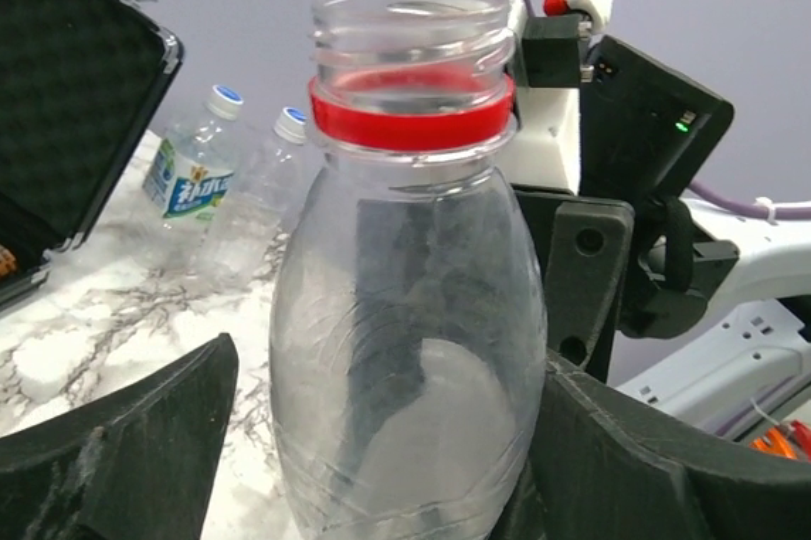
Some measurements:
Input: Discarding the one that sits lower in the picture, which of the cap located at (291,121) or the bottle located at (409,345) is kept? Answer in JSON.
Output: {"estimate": "the cap"}
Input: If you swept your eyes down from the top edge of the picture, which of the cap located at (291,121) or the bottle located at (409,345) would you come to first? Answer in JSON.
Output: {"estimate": "the cap"}
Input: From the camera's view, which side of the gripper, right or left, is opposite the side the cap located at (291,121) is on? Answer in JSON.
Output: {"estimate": "right"}
